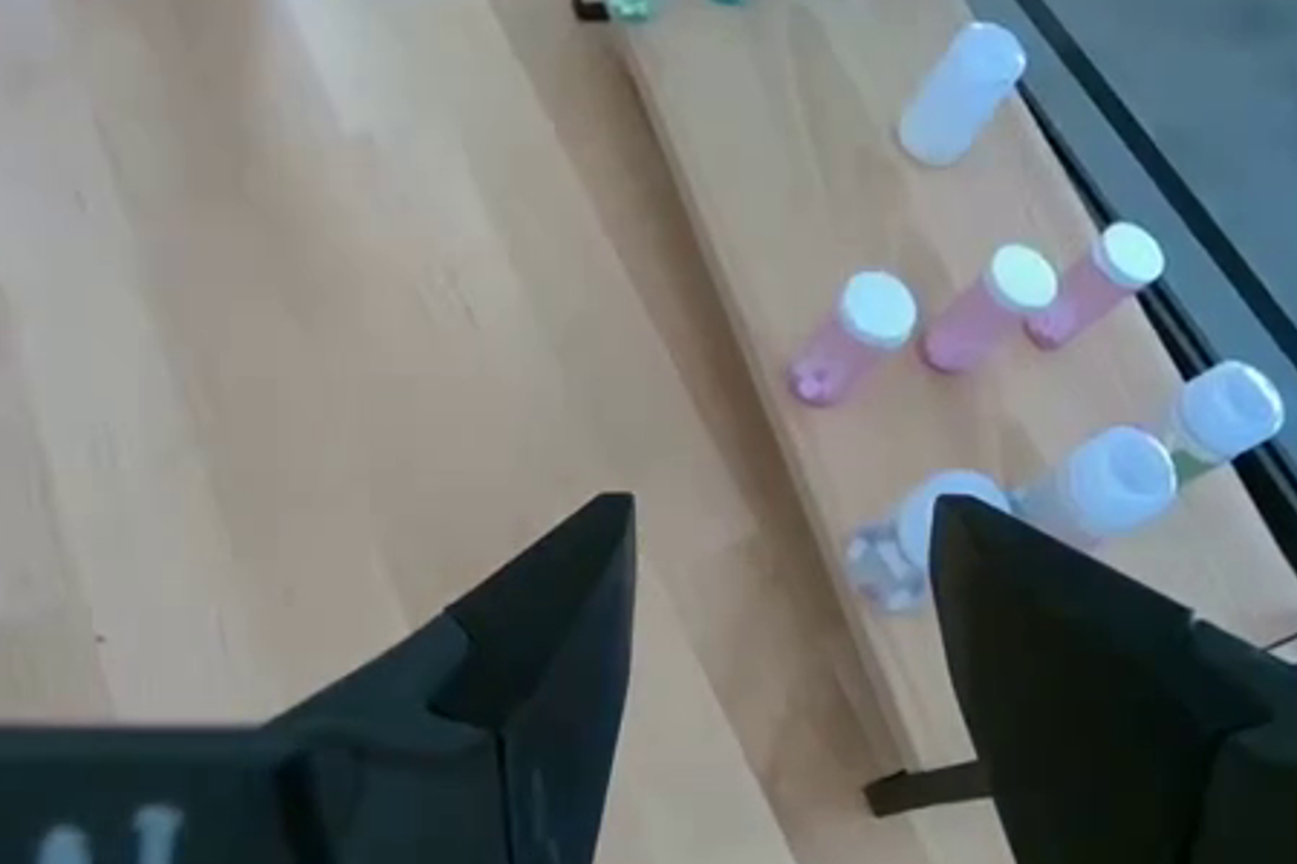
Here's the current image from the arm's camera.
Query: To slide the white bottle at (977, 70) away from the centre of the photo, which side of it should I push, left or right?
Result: left
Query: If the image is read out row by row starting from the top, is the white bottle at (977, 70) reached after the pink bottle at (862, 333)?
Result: no
